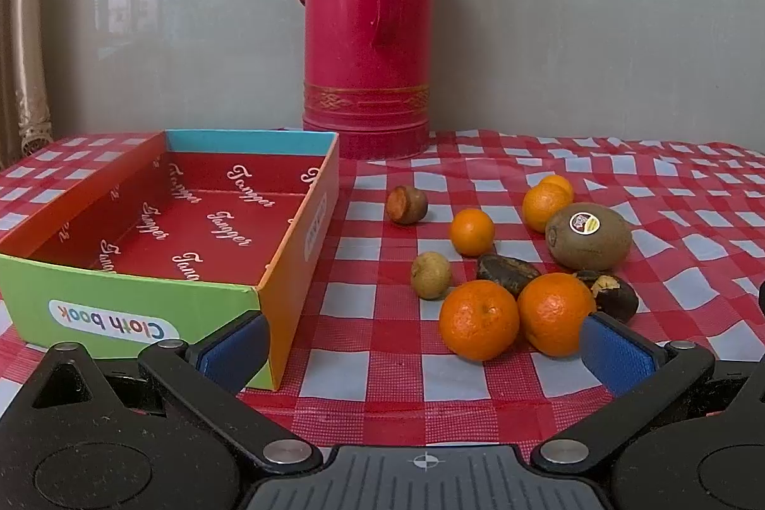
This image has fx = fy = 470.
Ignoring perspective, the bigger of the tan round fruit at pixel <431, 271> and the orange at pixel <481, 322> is the orange.
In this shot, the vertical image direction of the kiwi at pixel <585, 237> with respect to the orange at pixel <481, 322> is up.
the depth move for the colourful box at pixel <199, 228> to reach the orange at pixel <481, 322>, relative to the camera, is closer
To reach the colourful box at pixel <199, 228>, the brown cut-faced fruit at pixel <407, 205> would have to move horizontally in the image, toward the left.
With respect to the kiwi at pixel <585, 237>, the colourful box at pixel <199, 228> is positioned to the left in the frame.
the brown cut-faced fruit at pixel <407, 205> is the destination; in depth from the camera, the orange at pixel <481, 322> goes farther
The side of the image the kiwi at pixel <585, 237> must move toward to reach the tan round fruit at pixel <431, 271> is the left.
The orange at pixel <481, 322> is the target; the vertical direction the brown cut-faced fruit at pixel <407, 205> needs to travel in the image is down.
